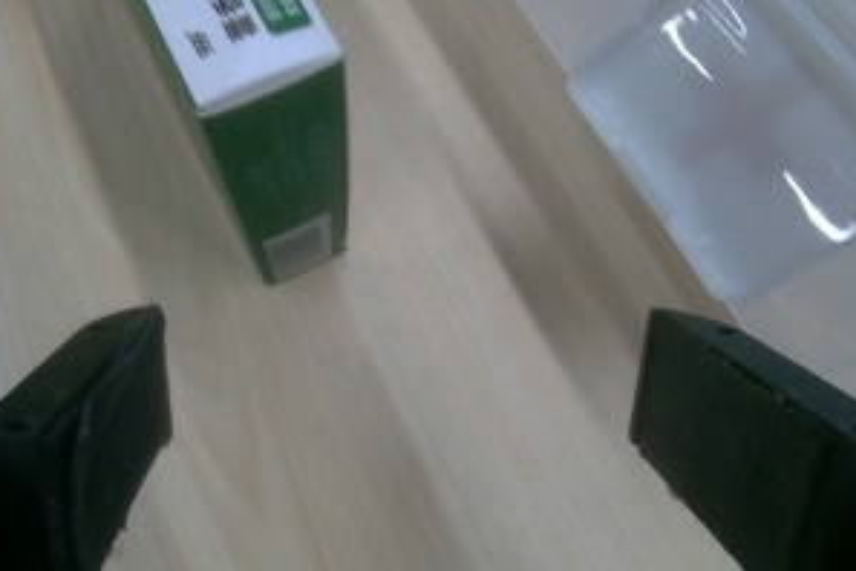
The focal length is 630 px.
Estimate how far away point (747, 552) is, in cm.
7.6
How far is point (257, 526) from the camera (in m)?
0.168
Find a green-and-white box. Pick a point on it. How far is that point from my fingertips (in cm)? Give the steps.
Where the fingertips would meet: pixel (391, 333), depth ≈ 11.2 cm
Green-and-white box: pixel (252, 44), depth ≈ 10.7 cm
Forward = object depth − fingertip depth = 10.7 − 11.2 = -0.5 cm
Right of the fingertips ≈ -2.4 cm
Down from the fingertips ≈ -5.0 cm
Total distance = √(forward² + right² + down²) = √((-0.5)² + (-2.4)² + (-5.0)²) = 5.6 cm
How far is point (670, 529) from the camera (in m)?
0.170
